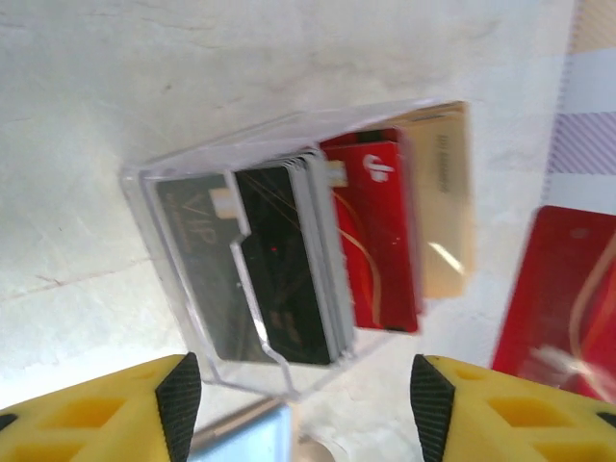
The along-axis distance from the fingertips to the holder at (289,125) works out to 12.5 centimeters.
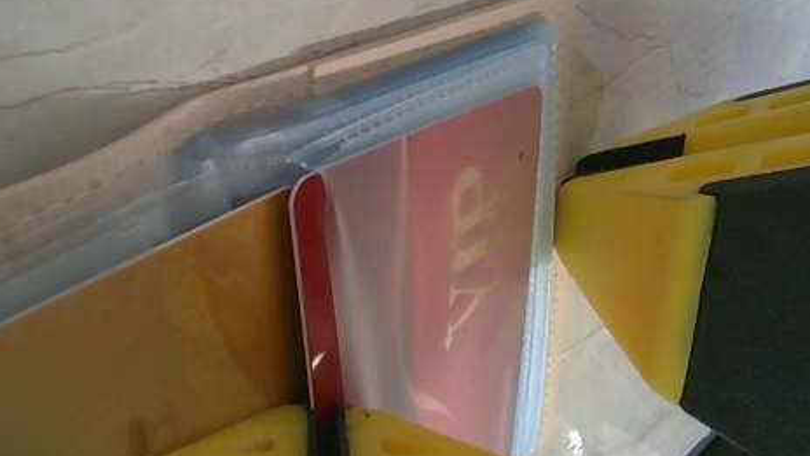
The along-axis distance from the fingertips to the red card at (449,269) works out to 2.5 centimeters.
